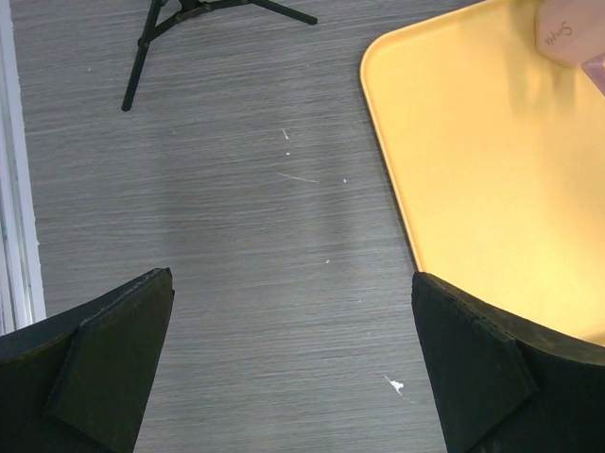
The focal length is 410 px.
sensor-to-tray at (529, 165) distance (millimetres):
350
range to the white-pink cup (millimetres):
276
the white-pink cup lateral side vs the fingertips:
right
